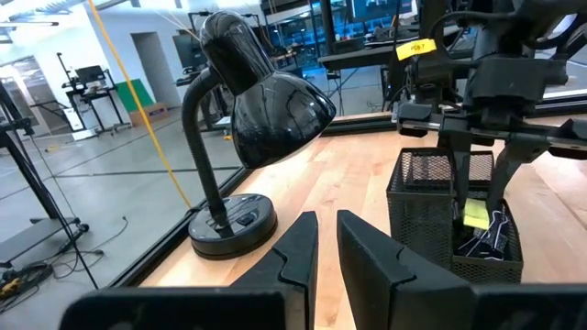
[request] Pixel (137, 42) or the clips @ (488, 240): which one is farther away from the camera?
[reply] pixel (137, 42)
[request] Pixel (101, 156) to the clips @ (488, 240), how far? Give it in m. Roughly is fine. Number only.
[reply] 5.52
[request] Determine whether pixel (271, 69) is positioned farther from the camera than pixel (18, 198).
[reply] No
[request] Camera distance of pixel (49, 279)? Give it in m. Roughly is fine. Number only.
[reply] 1.89
